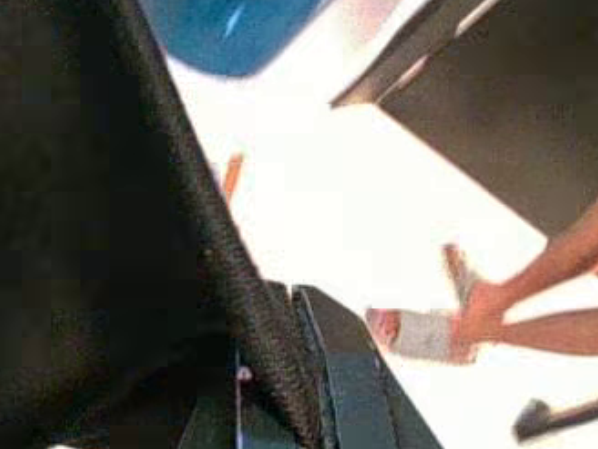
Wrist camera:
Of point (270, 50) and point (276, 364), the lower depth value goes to point (276, 364).
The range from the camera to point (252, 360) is 78 mm.
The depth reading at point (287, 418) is 76 mm.
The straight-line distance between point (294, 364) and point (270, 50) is 776 mm.
